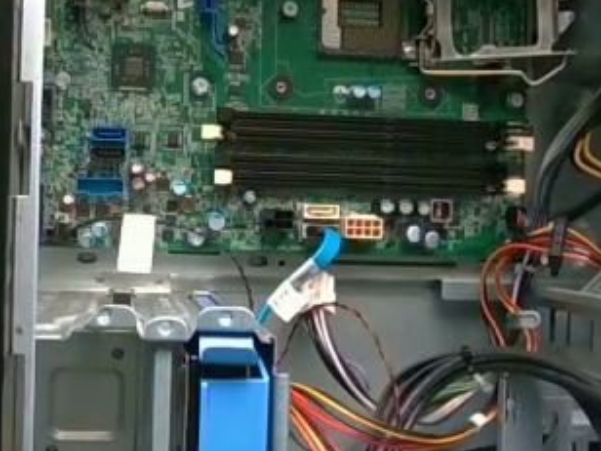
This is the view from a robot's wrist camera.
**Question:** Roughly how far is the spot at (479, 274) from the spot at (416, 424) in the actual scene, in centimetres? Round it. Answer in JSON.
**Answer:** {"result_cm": 9}

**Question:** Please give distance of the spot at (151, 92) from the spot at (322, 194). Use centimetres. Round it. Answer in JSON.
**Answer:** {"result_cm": 10}

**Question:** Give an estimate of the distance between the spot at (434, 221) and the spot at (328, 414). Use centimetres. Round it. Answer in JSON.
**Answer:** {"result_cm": 12}

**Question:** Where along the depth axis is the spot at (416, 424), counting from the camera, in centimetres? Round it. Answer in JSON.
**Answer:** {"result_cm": 36}

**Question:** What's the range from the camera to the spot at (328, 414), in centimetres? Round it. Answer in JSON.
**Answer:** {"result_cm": 33}

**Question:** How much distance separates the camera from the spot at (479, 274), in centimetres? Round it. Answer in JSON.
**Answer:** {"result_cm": 41}

